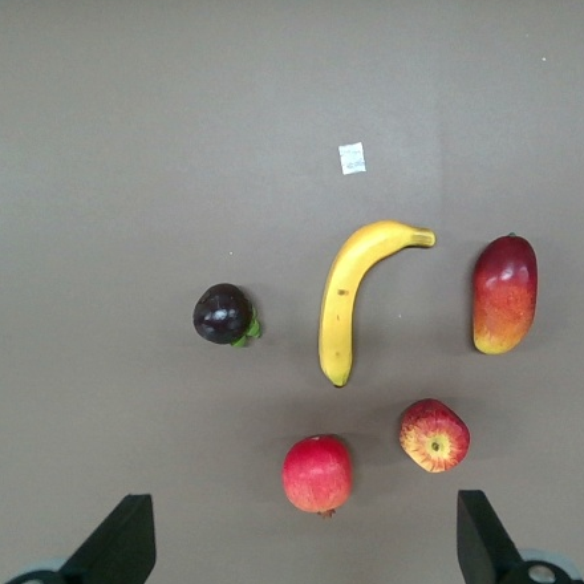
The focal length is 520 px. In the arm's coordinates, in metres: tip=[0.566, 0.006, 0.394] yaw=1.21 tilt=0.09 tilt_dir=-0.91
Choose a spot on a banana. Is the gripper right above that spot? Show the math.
Banana: at (377, 240)
Where the gripper would land: (348, 310)
Error right in the image ≈ 0.030 m
Error up in the image ≈ 0.070 m
Image right, in the arm's axes = (cos(yaw), sin(yaw)) = (cos(1.21), sin(1.21)) = (0.353, 0.936)
Image up, in the arm's axes = (-sin(yaw), cos(yaw)) = (-0.936, 0.353)
Move = error right × image right + error up × image up = 0.030 × (0.353, 0.936) + 0.070 × (-0.936, 0.353) = (-0.055, 0.053) m
New position = tip + move = (0.566, 0.006) + (-0.055, 0.053) = (0.511, 0.059) m
Length of the move = √((-0.055)² + 0.053²) = 0.076 m
Lined up (within 0.02 m)? 0.076 ≥ 0.02, so no
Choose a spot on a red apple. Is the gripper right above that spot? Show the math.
Red apple: at (433, 436)
Where the gripper would land: (348, 310)
Error right in the image ≈ 0.083 m
Error up in the image ≈ -0.125 m
Image right, in the arm's axes = (cos(yaw), sin(yaw)) = (cos(1.21), sin(1.21)) = (0.353, 0.936)
Image up, in the arm's axes = (-sin(yaw), cos(yaw)) = (-0.936, 0.353)
Move = error right × image right + error up × image up = 0.083 × (0.353, 0.936) + (-0.125) × (-0.936, 0.353) = (0.146, 0.034) m
New position = tip + move = (0.566, 0.006) + (0.146, 0.034) = (0.712, 0.040) m
Length of the move = √(0.146² + 0.034²) = 0.150 m
Lined up (within 0.02 m)? 0.150 ≥ 0.02, so no
